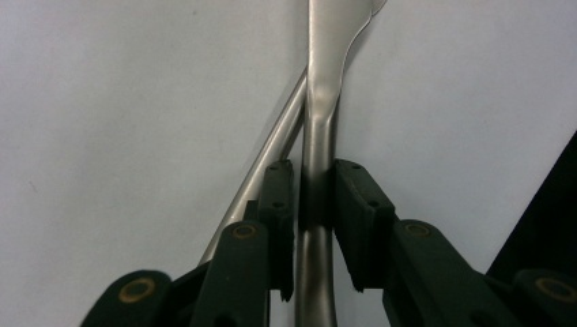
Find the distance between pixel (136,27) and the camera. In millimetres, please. roughly 105 millimetres
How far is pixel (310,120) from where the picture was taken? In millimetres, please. roughly 95 millimetres
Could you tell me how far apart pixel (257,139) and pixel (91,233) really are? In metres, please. roughly 0.072 metres
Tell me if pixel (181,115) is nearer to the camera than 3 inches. no
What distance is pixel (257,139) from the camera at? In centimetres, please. roughly 10.9 centimetres
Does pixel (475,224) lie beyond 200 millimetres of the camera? no
